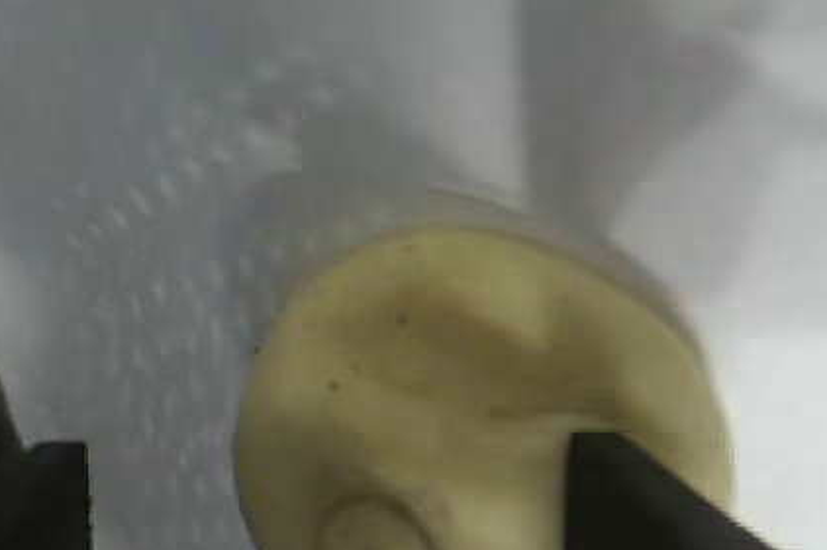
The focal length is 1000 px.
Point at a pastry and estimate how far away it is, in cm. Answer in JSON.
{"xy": [461, 431], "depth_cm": 12.3}
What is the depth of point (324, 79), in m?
0.142
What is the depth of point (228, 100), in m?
0.149
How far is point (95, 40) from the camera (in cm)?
15.3
